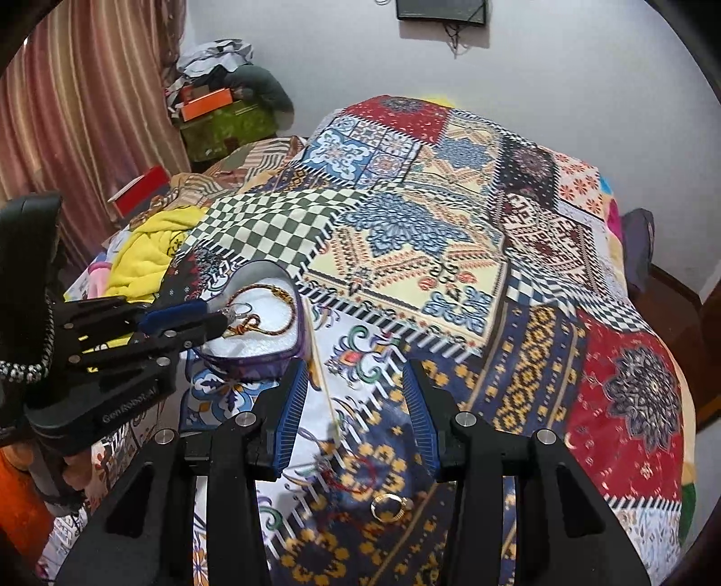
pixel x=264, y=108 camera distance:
1.35 m.
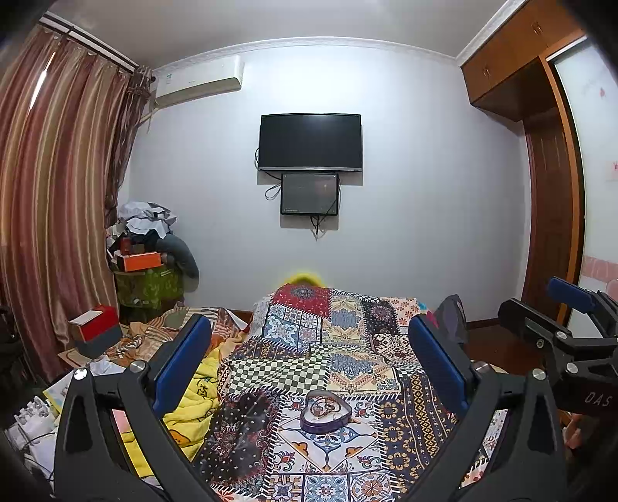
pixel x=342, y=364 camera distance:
0.55 m.
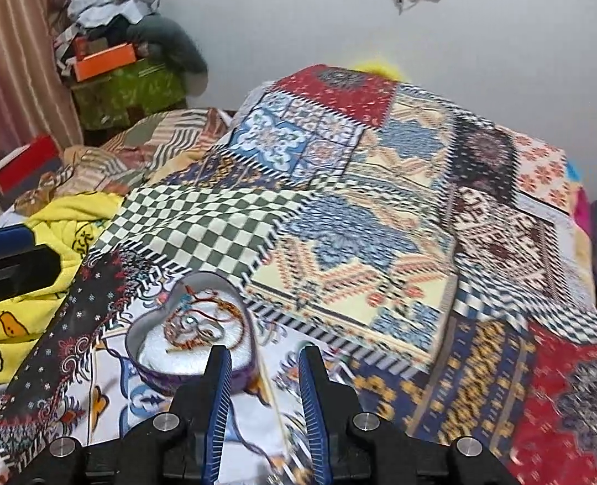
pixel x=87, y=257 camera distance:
0.36 m.
